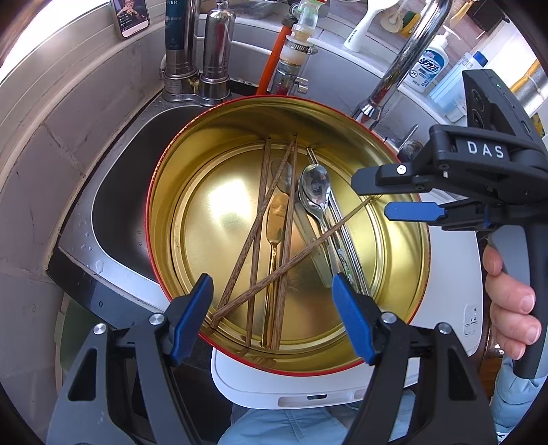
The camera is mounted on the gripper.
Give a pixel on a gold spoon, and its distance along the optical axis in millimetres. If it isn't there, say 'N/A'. 275,219, 230 millimeters
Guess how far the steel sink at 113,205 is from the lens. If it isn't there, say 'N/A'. Estimated at 237 millimeters.
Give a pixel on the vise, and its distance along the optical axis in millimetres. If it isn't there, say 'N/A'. N/A
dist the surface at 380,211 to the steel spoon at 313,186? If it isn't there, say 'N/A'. roughly 107 millimeters
